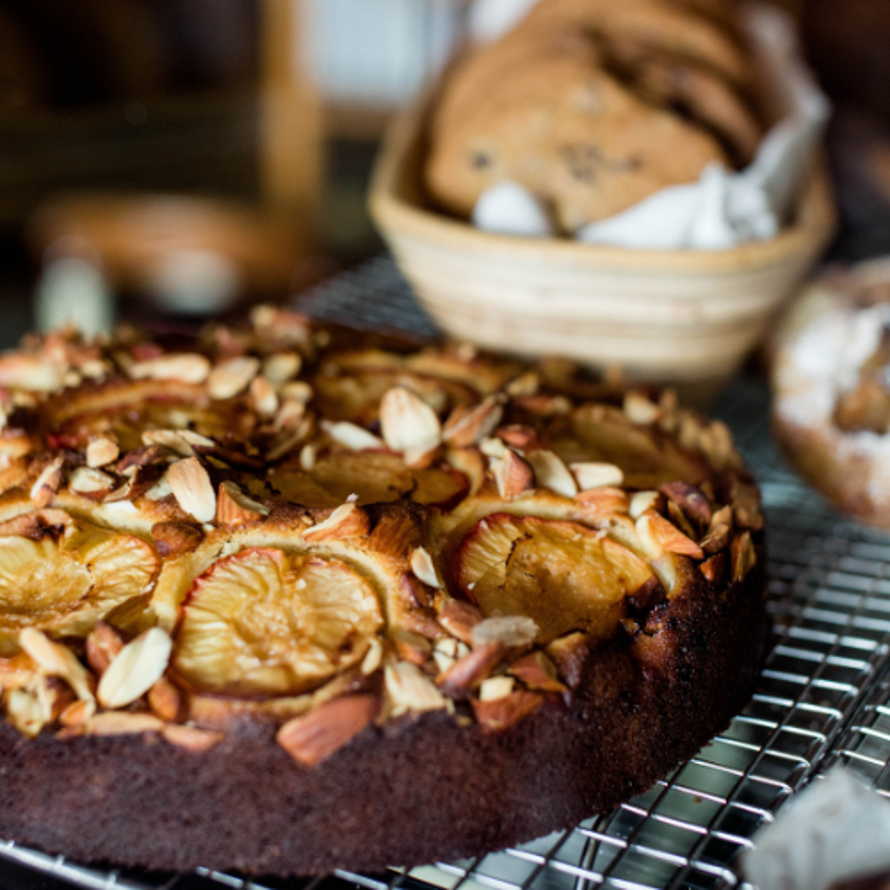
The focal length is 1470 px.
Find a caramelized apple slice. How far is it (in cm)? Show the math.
Pixel: (273, 623)
Opposite edges: (177, 643), (378, 604)
Size in pixels = √((378 − 177)² + (643 − 604)²) = 205 px
Actual size ≈ 4.7 cm
Depth = focal length × actual size / size in pixels = 1470 × 4.7 / 205 = 33.7 cm
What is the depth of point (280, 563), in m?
0.353
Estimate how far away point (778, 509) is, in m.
0.506
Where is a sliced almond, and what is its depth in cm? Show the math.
Pixel: (326, 728)
Opposite edges: (285, 750), (378, 702)
Size in pixels = √((378 − 285)² + (750 − 702)²) = 105 px
Actual size ≈ 2.3 cm
Depth = focal length × actual size / size in pixels = 1470 × 2.3 / 105 = 32.2 cm
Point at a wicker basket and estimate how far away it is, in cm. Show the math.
Pixel: (591, 282)
Opposite edges: (388, 242), (773, 314)
Size in pixels = √((773 − 388)² + (314 − 242)²) = 392 px
Actual size ≈ 13.1 cm
Depth = focal length × actual size / size in pixels = 1470 × 13.1 / 392 = 49.1 cm
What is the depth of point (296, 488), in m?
0.388
